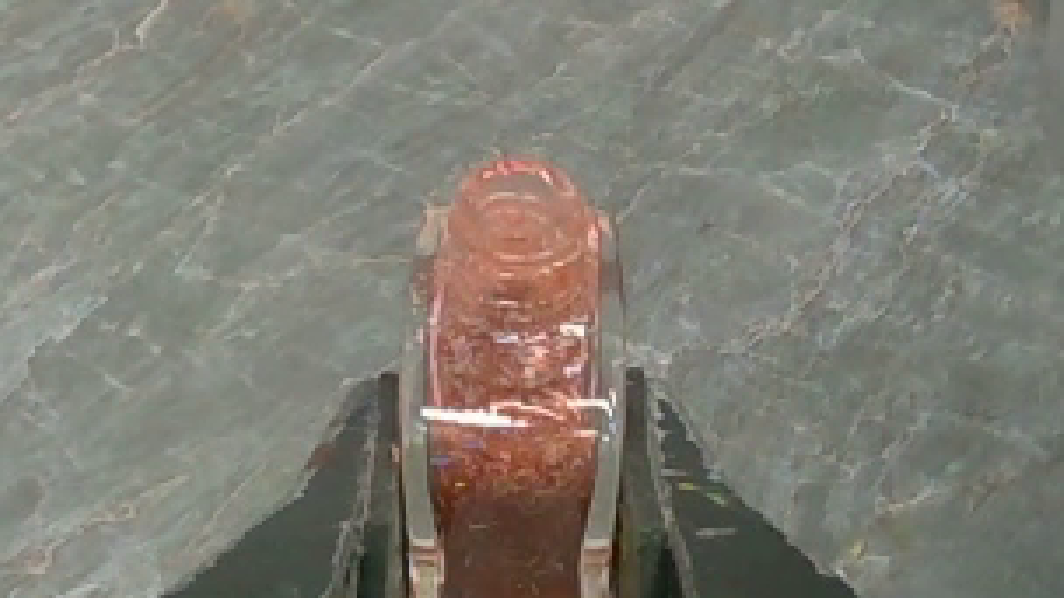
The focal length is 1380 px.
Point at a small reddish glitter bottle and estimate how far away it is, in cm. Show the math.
Location: (512, 393)
Endpoints: (404, 395), (621, 395)
Size in pixels = 621 - 404 = 217 px
Physical size ~ 1.9 cm
Depth = focal length * physical size / size in pixels = 1380 * 1.9 / 217 = 12.1 cm
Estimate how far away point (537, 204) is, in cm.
13.1
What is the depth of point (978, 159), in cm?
42.8
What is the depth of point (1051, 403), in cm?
35.5
